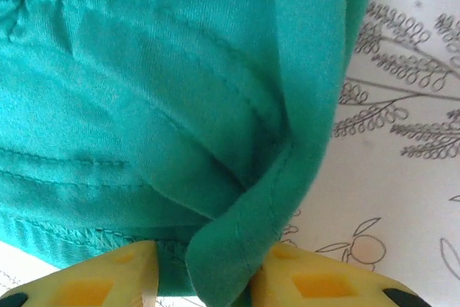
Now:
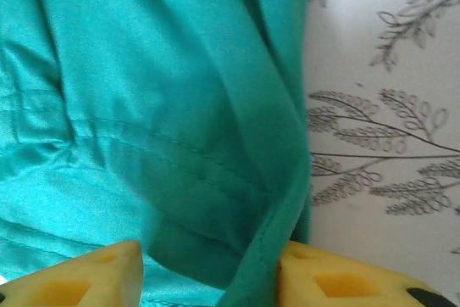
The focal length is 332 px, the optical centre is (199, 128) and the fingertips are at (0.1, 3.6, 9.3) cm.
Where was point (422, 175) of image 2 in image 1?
[450, 118]
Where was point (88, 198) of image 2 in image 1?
[29, 92]
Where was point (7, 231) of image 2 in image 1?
out of view
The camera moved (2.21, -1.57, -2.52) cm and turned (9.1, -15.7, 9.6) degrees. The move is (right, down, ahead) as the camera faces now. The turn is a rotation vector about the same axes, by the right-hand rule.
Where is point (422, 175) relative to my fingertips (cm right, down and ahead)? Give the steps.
In image 1: (450, 118)
Lens distortion: small
Corrected for the turn = (450, 118) rotated by (-9.1, 15.7, -9.6) degrees = (632, 112)
Disparity in x = 632 - 422 = 210 px
Pixels from centre = 632 - 199 = 433 px
Depth = (focal length * move right - pixels from centre * move ahead) / disparity = (332 * 2.21 - 433 * (-2.52)) / 210 = (733.72 - (-1091.16)) / 210 = 1824.88 / 210 = 8.7 cm
Right of the camera = (x - centre x) * depth / focal length = (422 - 199) * 8.7 / 332 = 5.8 cm
Down from the camera = (y - centre y) * depth / focal length = (175 - 128) * 8.7 / 332 = 1.2 cm
From the fingertips = (right, down, depth) - fingertips = (5.8, 1.2, 8.7) - (0.1, 3.6, 9.3) = (5.7, -2.4, -0.6) cm
Is that point where the fingertips would close? no
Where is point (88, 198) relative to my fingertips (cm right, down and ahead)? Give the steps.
In image 1: (29, 92)
Lens distortion: small
Corrected for the turn = (29, 92) rotated by (-9.1, 15.7, -9.6) degrees = (133, 165)
Disparity in x = 133 - 88 = 45 px
Pixels from centre = 133 - 199 = -66 px
Depth = (focal length * move right - pixels from centre * move ahead) / disparity = (332 * 2.21 - (-66) * (-2.52)) / 45 = (733.72 - 166.32) / 45 = 567.4 / 45 = 12.6 cm
Right of the camera = (x - centre x) * depth / focal length = (88 - 199) * 12.6 / 332 = -4.2 cm
Down from the camera = (y - centre y) * depth / focal length = (198 - 128) * 12.6 / 332 = 2.7 cm
From the fingertips = (right, down, depth) - fingertips = (-4.2, 2.7, 12.6) - (0.1, 3.6, 9.3) = (-4.3, -0.9, 3.3) cm
Is that point where the fingertips would close? no
